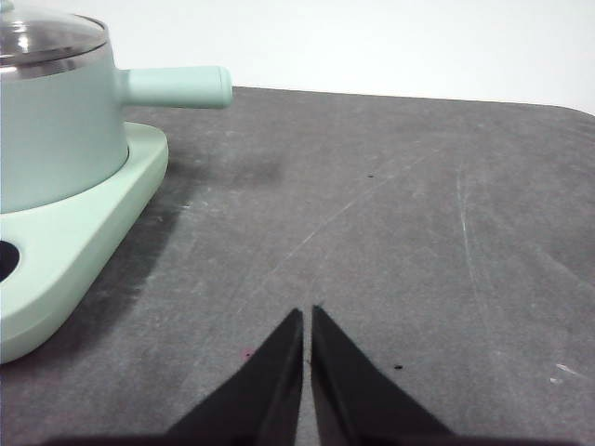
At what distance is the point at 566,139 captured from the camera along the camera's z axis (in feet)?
1.881

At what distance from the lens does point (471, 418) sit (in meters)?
0.225

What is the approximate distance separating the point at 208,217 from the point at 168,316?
0.116 metres

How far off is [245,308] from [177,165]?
223 mm

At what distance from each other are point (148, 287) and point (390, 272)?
0.177 metres

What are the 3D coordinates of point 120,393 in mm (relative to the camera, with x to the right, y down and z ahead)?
(-98, 92, 225)

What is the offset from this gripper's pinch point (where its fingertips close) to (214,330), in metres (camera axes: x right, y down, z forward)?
(-0.058, 0.039, 0.141)

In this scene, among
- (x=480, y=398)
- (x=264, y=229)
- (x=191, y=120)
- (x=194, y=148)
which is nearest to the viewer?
(x=480, y=398)

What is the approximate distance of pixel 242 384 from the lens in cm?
8.1

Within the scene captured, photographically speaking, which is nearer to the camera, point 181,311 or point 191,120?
point 181,311

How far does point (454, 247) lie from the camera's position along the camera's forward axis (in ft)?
1.156

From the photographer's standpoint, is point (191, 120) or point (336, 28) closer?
point (191, 120)

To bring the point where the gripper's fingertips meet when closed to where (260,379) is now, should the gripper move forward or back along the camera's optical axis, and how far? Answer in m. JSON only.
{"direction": "back", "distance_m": 0.041}

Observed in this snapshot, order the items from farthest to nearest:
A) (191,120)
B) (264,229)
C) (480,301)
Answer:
(191,120)
(264,229)
(480,301)

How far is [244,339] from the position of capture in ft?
0.852

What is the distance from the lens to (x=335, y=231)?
36.1 centimetres

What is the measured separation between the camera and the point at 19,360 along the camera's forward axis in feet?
0.778

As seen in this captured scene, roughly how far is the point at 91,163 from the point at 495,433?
29.4 centimetres

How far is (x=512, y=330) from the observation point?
10.98 inches

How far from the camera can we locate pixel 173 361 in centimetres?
24.3

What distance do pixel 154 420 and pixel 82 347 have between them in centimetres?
7.0

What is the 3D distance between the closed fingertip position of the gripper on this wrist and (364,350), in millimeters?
148

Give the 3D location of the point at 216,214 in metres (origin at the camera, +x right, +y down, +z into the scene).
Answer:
(-0.079, -0.007, 0.374)

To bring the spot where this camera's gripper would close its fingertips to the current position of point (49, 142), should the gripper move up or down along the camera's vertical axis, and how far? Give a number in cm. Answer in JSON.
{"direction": "up", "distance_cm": 7.8}

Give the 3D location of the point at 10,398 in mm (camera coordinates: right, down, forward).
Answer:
(-154, 92, 218)

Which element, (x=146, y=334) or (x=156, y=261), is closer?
(x=146, y=334)

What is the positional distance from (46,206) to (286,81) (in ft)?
1.593
